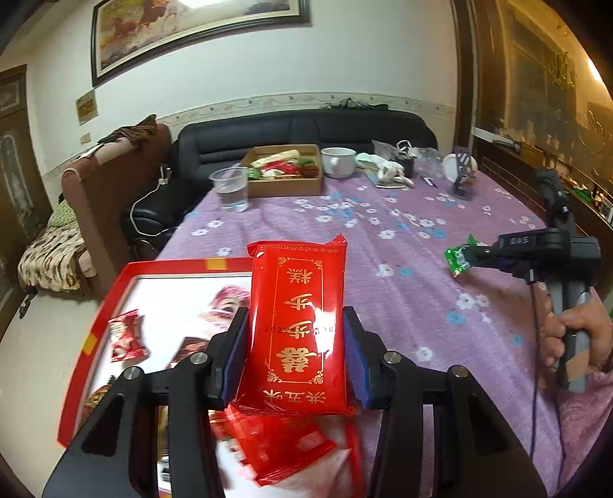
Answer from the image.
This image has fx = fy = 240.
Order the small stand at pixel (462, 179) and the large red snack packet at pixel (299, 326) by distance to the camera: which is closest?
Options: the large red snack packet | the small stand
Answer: the large red snack packet
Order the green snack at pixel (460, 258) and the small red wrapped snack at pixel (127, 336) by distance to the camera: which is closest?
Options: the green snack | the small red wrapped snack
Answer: the small red wrapped snack
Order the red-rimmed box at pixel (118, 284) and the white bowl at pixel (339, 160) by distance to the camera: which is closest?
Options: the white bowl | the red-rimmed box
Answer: the red-rimmed box
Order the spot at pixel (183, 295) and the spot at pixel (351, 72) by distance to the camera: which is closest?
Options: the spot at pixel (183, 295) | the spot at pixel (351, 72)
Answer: the spot at pixel (183, 295)
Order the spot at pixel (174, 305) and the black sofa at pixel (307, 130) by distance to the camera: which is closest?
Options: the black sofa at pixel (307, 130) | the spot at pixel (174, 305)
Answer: the spot at pixel (174, 305)
